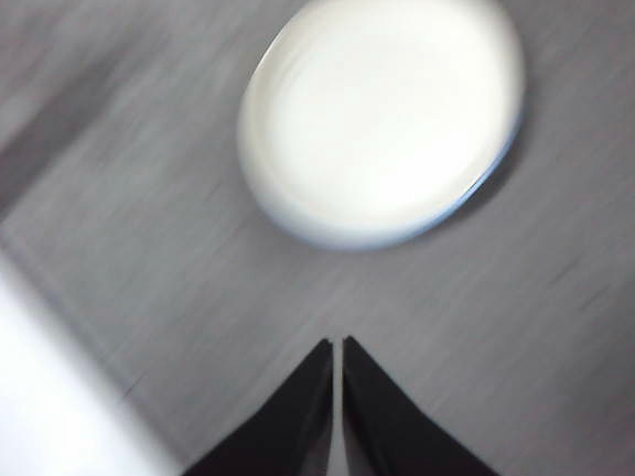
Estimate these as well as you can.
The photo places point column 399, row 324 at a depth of 34 cm.
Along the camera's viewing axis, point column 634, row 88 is 35 cm out.
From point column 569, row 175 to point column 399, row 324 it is 16 cm.
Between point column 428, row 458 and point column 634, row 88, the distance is 38 cm.
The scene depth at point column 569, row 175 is 34 cm.
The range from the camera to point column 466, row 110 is 37 cm.
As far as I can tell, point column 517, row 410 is 30 cm from the camera.
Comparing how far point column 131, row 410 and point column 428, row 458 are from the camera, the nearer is point column 428, row 458.
